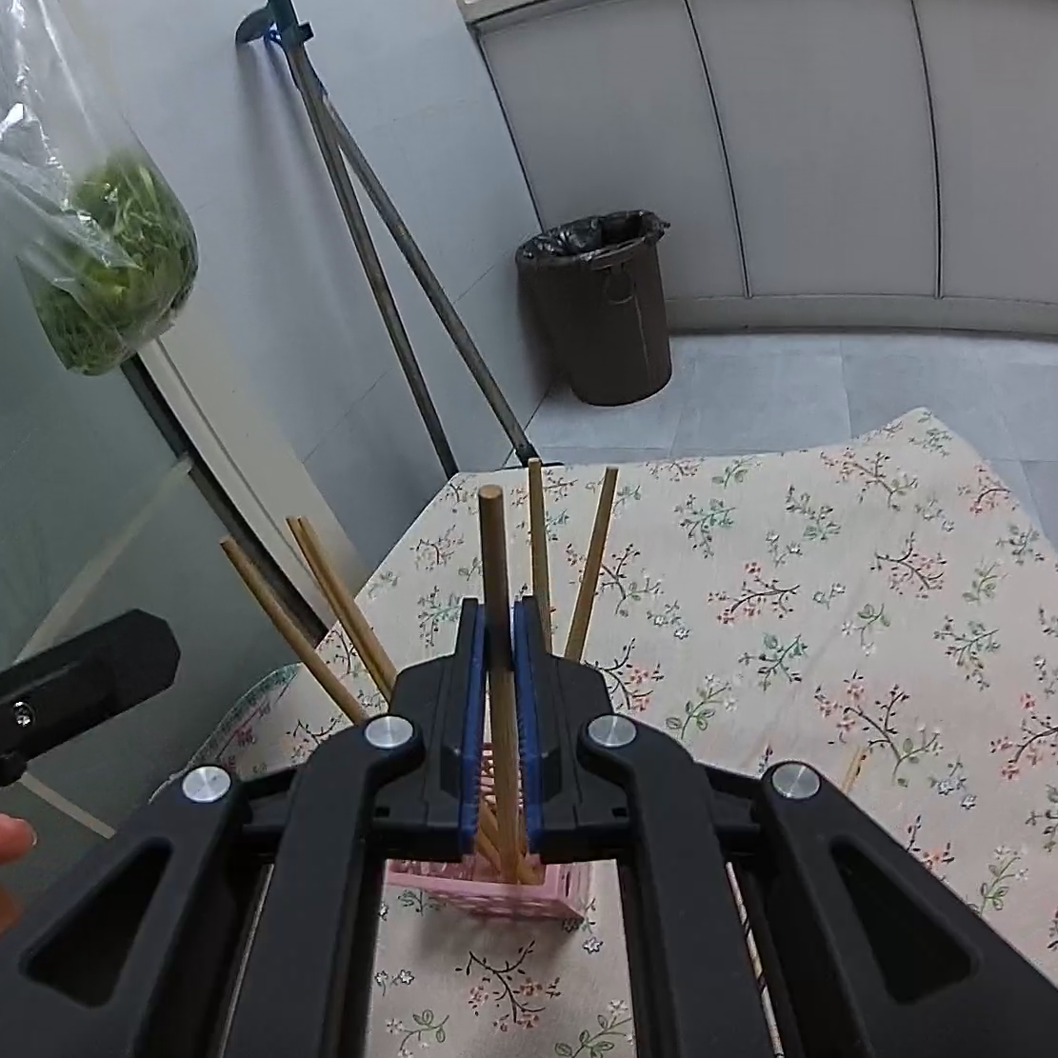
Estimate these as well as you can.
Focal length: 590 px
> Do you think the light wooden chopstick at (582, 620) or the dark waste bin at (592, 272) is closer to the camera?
The light wooden chopstick
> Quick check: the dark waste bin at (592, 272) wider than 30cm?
No
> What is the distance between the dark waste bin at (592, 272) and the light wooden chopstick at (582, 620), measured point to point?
792mm
